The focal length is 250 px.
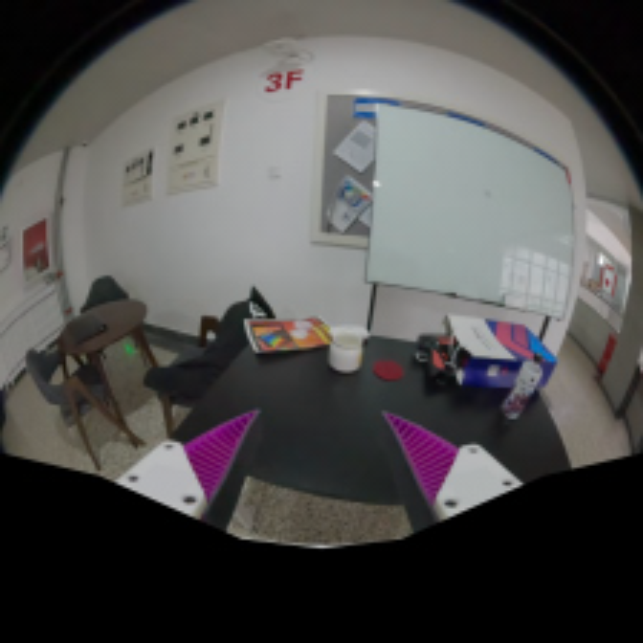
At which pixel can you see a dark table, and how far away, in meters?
(311, 417), 0.526 meters

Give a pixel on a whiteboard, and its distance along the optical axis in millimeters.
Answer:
(469, 196), 874 millimeters

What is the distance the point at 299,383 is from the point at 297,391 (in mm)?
35

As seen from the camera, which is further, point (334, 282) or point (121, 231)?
point (121, 231)

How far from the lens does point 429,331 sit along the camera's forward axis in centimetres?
157.7

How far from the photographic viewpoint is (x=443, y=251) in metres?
0.981

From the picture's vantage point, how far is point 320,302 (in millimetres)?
1684

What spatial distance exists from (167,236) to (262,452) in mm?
1995

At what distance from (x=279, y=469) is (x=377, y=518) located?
3.013 feet

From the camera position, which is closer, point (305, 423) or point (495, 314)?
point (305, 423)

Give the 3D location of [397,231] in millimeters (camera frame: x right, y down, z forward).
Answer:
(327, -388, 1006)

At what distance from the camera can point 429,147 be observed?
0.847 meters

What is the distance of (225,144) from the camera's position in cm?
134.0

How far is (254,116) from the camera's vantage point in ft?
4.001

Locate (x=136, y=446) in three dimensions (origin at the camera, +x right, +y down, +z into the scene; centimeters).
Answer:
(-116.1, 78.6, 107.4)

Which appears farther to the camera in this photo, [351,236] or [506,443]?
[351,236]

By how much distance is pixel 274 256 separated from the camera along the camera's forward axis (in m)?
1.622

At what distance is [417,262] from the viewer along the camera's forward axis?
102.5 centimetres

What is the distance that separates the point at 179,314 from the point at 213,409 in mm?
1855
